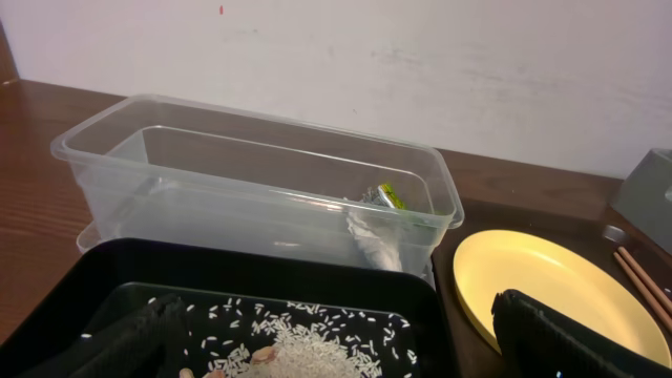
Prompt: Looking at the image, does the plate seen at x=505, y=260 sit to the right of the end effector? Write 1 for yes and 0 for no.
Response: 1

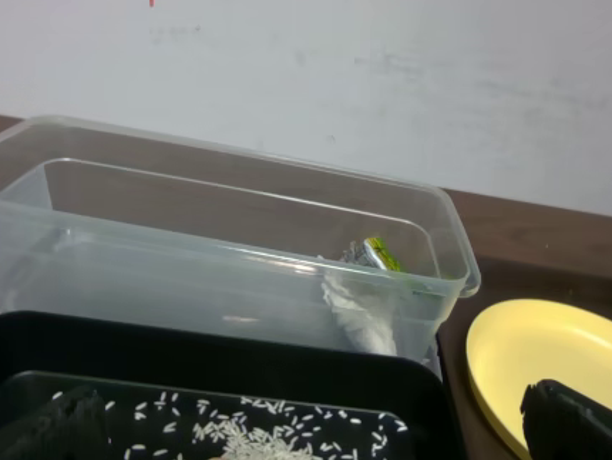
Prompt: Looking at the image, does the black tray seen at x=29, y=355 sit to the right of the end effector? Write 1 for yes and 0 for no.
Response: 0

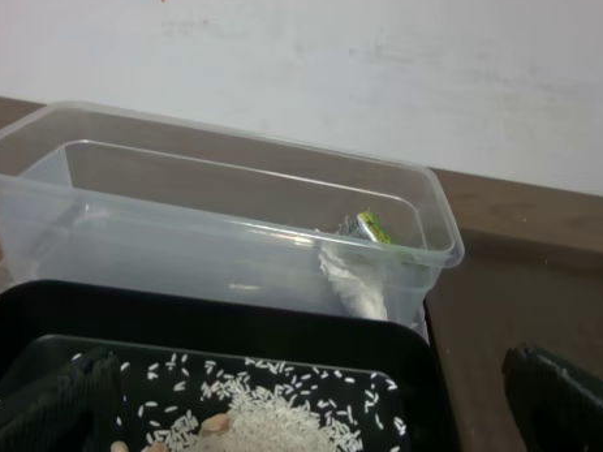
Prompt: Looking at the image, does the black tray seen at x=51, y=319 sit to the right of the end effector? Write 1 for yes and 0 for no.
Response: 0

